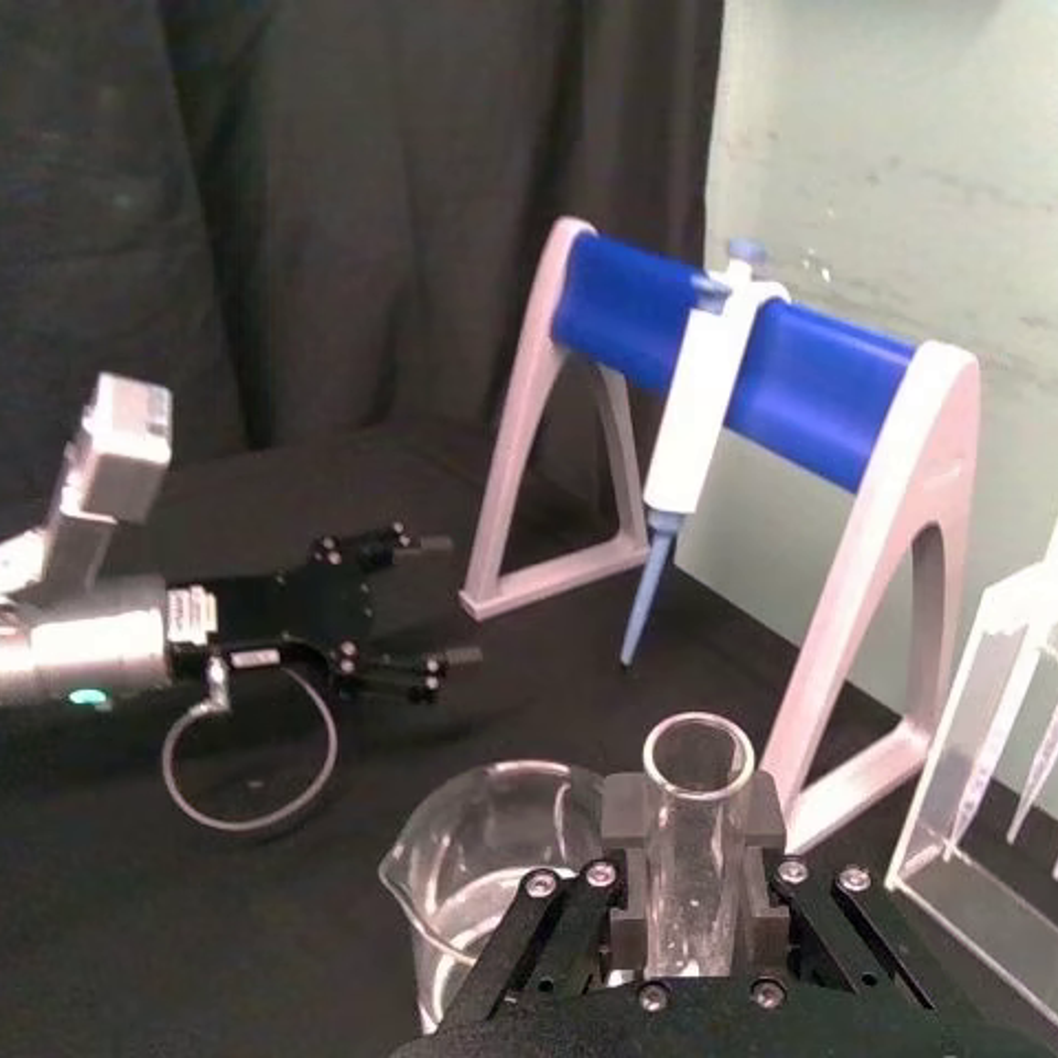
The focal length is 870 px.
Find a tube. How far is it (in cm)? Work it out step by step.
Pixel: (699, 759)
Endpoints: (646, 844), (743, 844)
Span in the image = 743 - 646 = 97 px
Actual span ≈ 1.6 cm
Depth = focal length * actual span / span in the image = 870 * 1.6 / 97 = 14.4 cm
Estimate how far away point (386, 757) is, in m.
0.51
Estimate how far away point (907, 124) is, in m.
0.76
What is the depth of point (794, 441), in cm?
42.2
